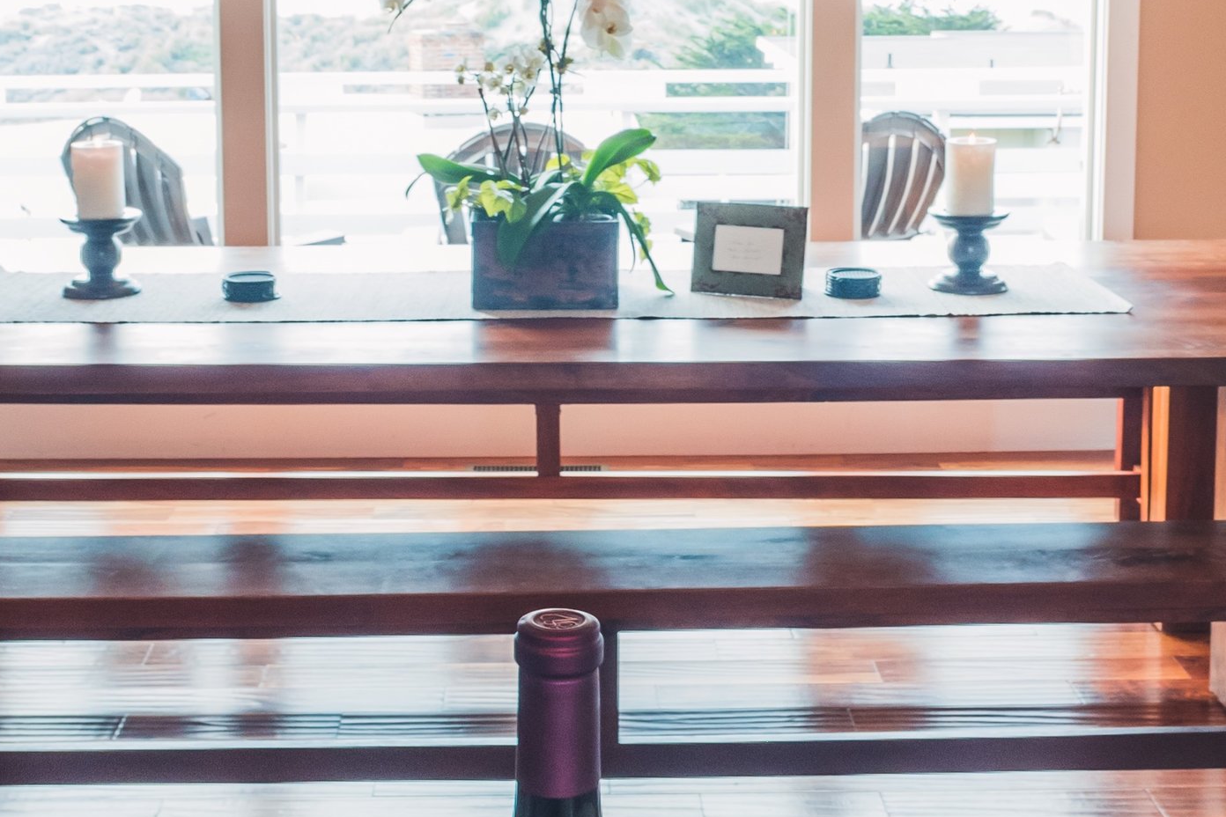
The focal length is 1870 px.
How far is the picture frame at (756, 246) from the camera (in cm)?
328.3
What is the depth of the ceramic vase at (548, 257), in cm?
312.7
